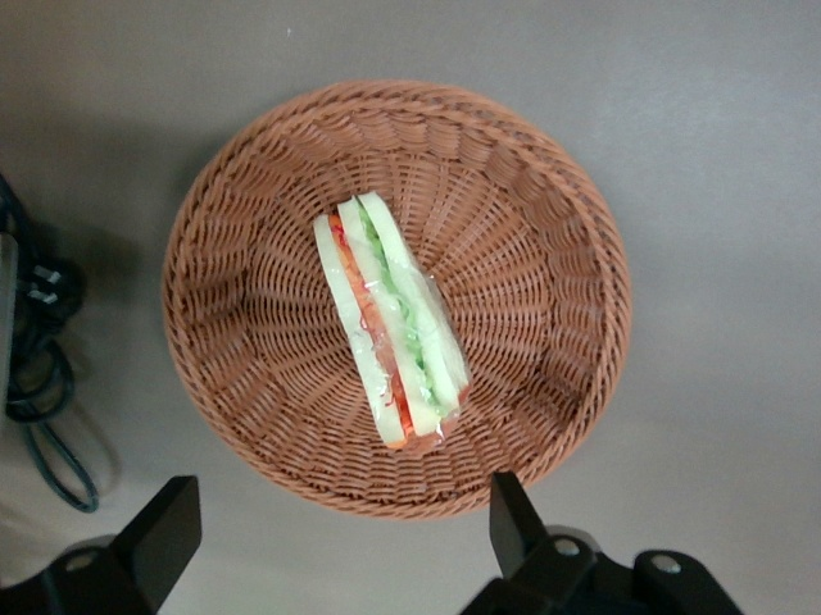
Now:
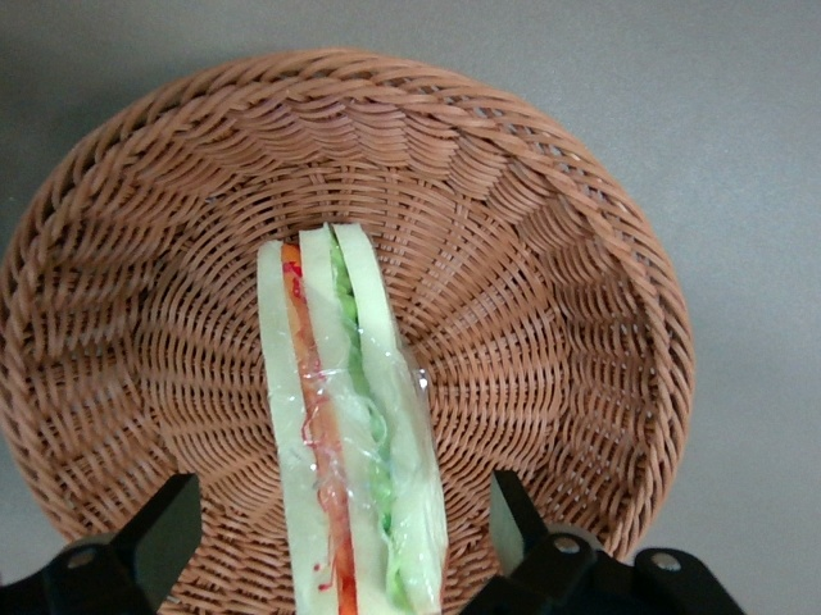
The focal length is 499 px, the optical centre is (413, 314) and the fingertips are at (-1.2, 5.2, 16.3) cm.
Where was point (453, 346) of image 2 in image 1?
[457, 266]
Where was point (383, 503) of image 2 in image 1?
[416, 353]
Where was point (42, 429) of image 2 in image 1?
[201, 370]
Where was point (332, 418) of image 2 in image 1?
[377, 312]
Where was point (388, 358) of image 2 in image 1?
[405, 269]
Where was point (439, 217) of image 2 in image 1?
[430, 177]
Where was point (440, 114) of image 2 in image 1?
[408, 108]
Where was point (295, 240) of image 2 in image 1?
[336, 212]
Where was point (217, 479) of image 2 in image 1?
[315, 399]
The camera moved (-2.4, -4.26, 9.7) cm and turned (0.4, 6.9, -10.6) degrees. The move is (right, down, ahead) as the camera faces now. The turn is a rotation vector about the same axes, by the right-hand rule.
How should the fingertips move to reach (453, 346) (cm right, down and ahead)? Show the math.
In image 1: (457, 266)
Lens distortion: small
Corrected for the turn = (457, 266) rotated by (-0.4, -6.9, 10.6) degrees = (405, 273)
Parallax in y = 273 − 346 = -73 px
Pixels from centre = 273 − 314 = -41 px
Depth = (focal length × move down − pixels from centre × move ahead) / parallax = (499 × (-4.26) − (-41) × 9.7) / (-73) = (-2125.74 − (-397.7)) / (-73) = -1728.04 / (-73) = 23.7 cm
Right of the camera = (x − centre x) × depth / focal length = (453 − 413) × 23.7 / 499 = 1.9 cm
Down from the camera = (y − centre y) × depth / focal length = (346 − 314) × 23.7 / 499 = 1.5 cm
Offset = (right, down, depth) − fingertips = (1.9, 1.5, 23.7) − (-1.2, 5.2, 16.3) = (3.1, -3.7, 7.4) cm
Between the fingers? no
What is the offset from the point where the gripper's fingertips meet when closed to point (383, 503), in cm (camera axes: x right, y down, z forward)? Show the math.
In image 1: (416, 353)
Lens distortion: small
Corrected for the turn = (416, 353) rotated by (-0.4, -6.9, 10.6) degrees = (348, 351)
Parallax in y = 351 − 503 = -152 px
Pixels from centre = 351 − 314 = 37 px
Depth = (focal length × move down − pixels from centre × move ahead) / parallax = (499 × (-4.26) − 37 × 9.7) / (-152) = (-2125.74 − 358.9) / (-152) = -2484.64 / (-152) = 16.3 cm
Right of the camera = (x − centre x) × depth / focal length = (383 − 413) × 16.3 / 499 = -1.0 cm
Down from the camera = (y − centre y) × depth / focal length = (503 − 314) × 16.3 / 499 = 6.2 cm
Offset = (right, down, depth) − fingertips = (-1.0, 6.2, 16.3) − (-1.2, 5.2, 16.3) = (0.2, 1.0, 0.0) cm
Between the fingers? maybe
